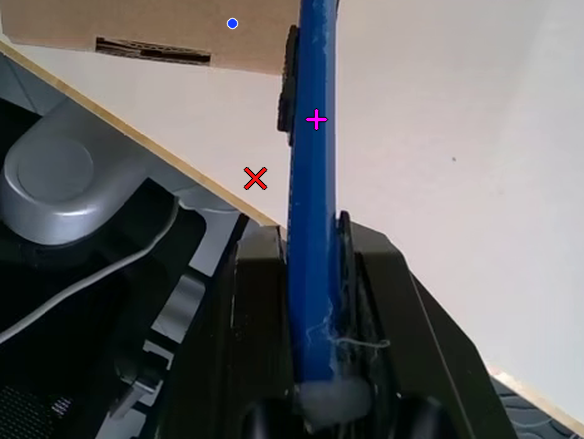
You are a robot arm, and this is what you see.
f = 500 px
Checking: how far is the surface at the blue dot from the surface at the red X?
Approx. 10.6 cm
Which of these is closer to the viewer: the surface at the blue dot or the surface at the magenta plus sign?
The surface at the magenta plus sign
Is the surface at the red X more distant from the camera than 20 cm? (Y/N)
Y
